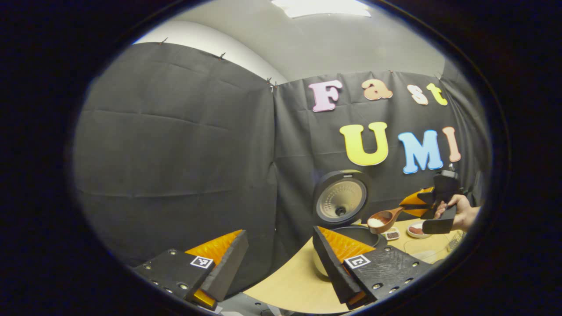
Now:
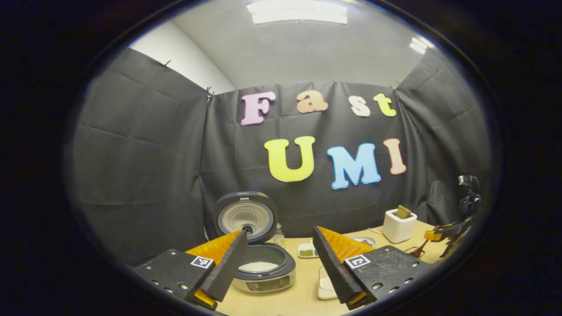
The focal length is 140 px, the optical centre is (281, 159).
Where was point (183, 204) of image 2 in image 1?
[257, 190]
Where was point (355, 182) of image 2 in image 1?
[423, 168]
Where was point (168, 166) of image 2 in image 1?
[243, 152]
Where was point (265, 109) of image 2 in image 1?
[335, 97]
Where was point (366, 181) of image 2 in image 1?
[432, 167]
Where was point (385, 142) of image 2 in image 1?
[444, 130]
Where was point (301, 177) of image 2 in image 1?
[377, 161]
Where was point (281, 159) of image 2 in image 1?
[357, 143]
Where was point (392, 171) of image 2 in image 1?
[451, 158]
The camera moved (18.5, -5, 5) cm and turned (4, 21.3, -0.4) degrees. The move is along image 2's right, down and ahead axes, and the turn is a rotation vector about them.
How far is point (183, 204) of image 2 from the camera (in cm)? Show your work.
In image 1: (257, 190)
Lens distortion: too large to triangulate
Estimated depth ≈ 74.6 cm
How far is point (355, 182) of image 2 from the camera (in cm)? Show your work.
In image 1: (423, 168)
Lens distortion: too large to triangulate
Estimated depth ≈ 84.4 cm
